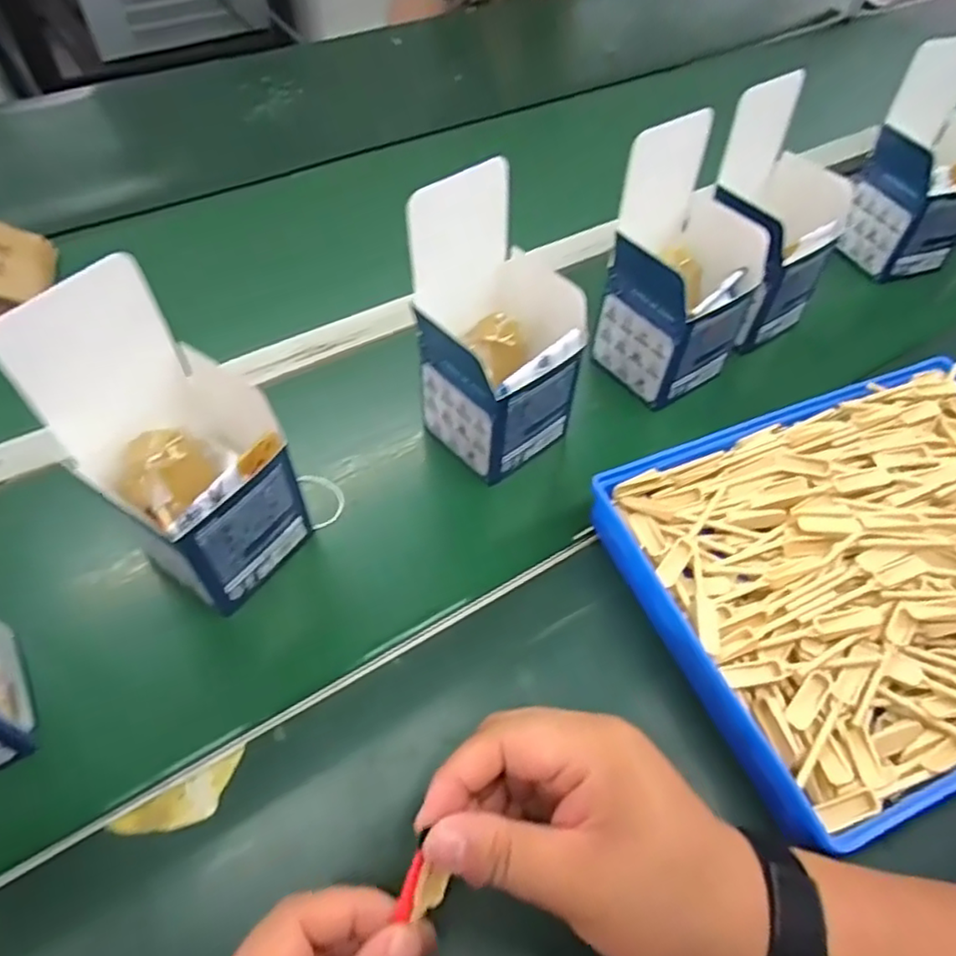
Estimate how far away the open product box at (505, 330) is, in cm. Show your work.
Endpoints: (487, 159), (515, 471)
True size: about 21.0 cm
Apparent size = sqrt((515 - 487)^2 + (471 - 159)^2) = 313 px
Focal length: about 640 px
Distance = focal length * true size / apparent size = 640 * 21.0 / 313 = 42.9 cm
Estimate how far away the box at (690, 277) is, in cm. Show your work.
Endpoints: (711, 108), (652, 408)
True size: about 23.1 cm
Apparent size = sqrt((711 - 652)^2 + (408 - 108)^2) = 306 px
Distance = focal length * true size / apparent size = 640 * 23.1 / 306 = 48.3 cm
